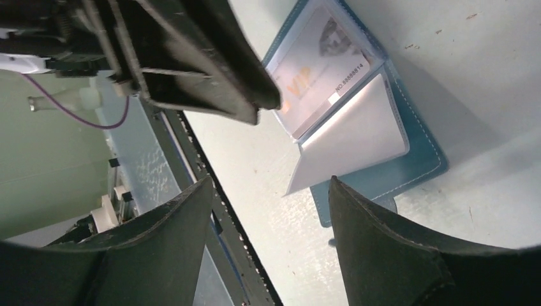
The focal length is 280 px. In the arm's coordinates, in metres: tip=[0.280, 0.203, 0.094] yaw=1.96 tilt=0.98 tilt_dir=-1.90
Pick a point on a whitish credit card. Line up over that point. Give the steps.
Whitish credit card: at (323, 64)
Where the gripper would land: (354, 152)
Error right in the image ~ -0.032 m
Error up in the image ~ 0.062 m
Image right, in the arm's axes = (cos(yaw), sin(yaw)) = (cos(1.96), sin(1.96)) = (-0.379, 0.925)
Image up, in the arm's axes = (-sin(yaw), cos(yaw)) = (-0.925, -0.379)
Move = error right * image right + error up * image up = -0.032 * (-0.379, 0.925) + 0.062 * (-0.925, -0.379) = (-0.045, -0.053) m
Target = tip + move = (0.280, 0.203) + (-0.045, -0.053) = (0.235, 0.150) m
Length of the move = sqrt((-0.045)**2 + (-0.053)**2) = 0.070 m
Lined up to begin with (within 0.02 m)? 0.070 >= 0.02, so no
